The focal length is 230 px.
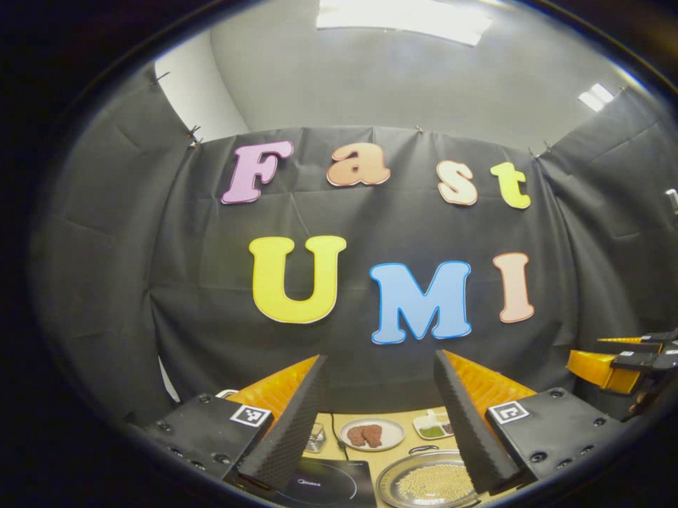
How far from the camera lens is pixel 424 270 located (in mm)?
806

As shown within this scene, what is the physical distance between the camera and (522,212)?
0.844 m

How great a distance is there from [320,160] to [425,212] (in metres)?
0.563

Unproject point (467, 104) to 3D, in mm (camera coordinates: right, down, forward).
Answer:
(1441, -2099, 1815)

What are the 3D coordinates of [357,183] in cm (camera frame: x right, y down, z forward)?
(7.1, -34.8, 94.1)

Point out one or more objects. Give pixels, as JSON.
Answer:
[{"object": "dark induction cooktop", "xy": [327, 484]}, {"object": "pot", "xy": [427, 481]}]

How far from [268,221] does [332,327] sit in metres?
0.538

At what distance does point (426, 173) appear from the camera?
0.947 metres

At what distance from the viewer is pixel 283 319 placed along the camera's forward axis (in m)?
0.770

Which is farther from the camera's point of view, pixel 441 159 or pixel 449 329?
pixel 441 159

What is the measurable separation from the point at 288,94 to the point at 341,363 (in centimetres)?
336.2

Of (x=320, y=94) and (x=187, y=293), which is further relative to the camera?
(x=320, y=94)

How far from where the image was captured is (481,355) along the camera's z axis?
0.662 metres

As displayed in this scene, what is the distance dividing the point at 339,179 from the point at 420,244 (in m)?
0.476

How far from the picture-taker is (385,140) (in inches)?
40.76

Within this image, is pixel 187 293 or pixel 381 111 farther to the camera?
pixel 381 111

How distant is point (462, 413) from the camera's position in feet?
0.209

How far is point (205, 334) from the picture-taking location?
2.445ft
